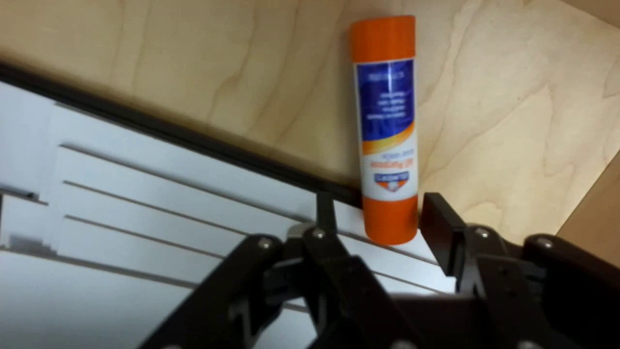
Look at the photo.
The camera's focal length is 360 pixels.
(1) How far apart, point to point, are the spot at (83,27) and the glue stick near (387,128) (centimeters)? A rough figure will do. Tell me briefly.
Solution: Around 13 cm.
(2) Give me the depth of the glue stick near (387,128). Answer in centimeters. A rough figure will do. Tell me briefly.
Solution: About 15 cm.
(3) Could you estimate how far the spot at (241,58) is from the camera (centimeters)? A rough figure will do. Tell me briefly.
Solution: Estimated at 16 cm.
(4) Camera distance of the spot at (371,70) (centimeters)? A rough figure will do. Tell me briefly.
Solution: 14 cm, roughly.
(5) What's the depth to the spot at (83,27) (centimeters)? A rough figure will do. Tell me briefly.
Solution: 15 cm or so.
(6) From the camera's point of view, which is nearer: the spot at (278,125) or the spot at (479,284)? Answer in a sentence.
Solution: Pretty sure it's the spot at (479,284).
(7) Work out how far the spot at (250,272) is from the spot at (62,284). Answer in centimeters. A rough figure will do. Tell me briefly.
Solution: Approximately 13 cm.
